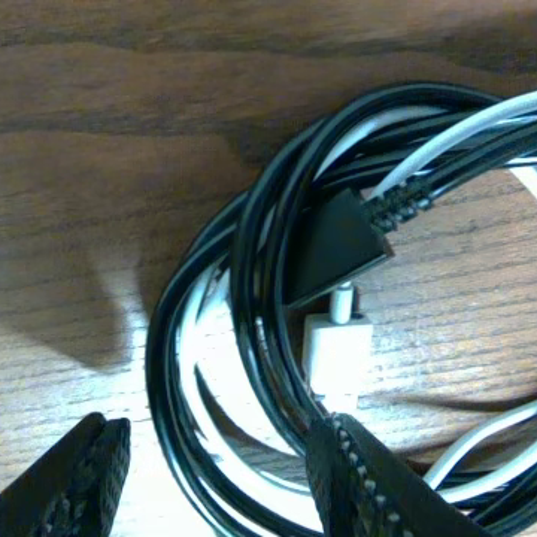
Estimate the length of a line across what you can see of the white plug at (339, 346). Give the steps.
Actual span ≈ 1.4 cm
Edges: (305, 344), (369, 348)
Span in the image = sqrt((369 - 305)^2 + (348 - 344)^2) = 64 px
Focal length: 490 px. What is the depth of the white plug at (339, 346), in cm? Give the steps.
Depth = focal length * actual span / span in the image = 490 * 1.4 / 64 = 10.7 cm
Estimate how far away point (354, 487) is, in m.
0.070
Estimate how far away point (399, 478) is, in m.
0.068
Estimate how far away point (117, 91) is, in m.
0.088
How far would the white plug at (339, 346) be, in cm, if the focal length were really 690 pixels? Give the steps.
Depth = focal length * actual span / span in the image = 690 * 1.4 / 64 = 15.1 cm
